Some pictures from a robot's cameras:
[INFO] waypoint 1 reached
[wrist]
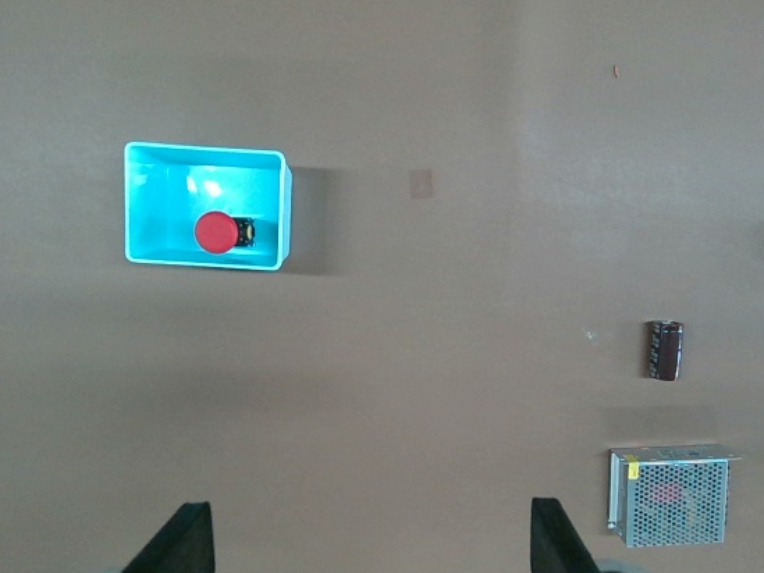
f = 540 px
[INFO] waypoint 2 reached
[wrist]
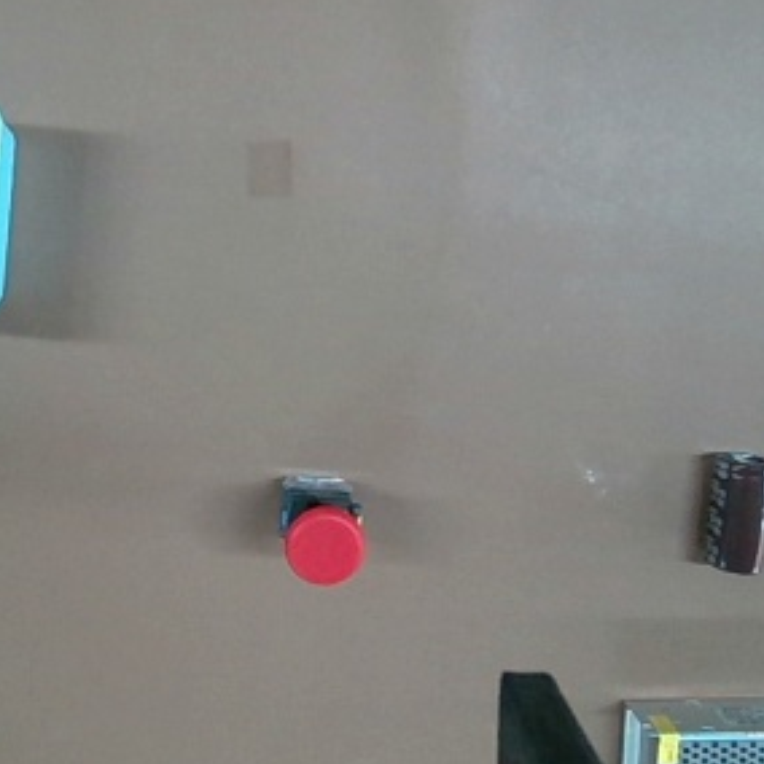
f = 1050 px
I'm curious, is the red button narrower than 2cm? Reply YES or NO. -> NO
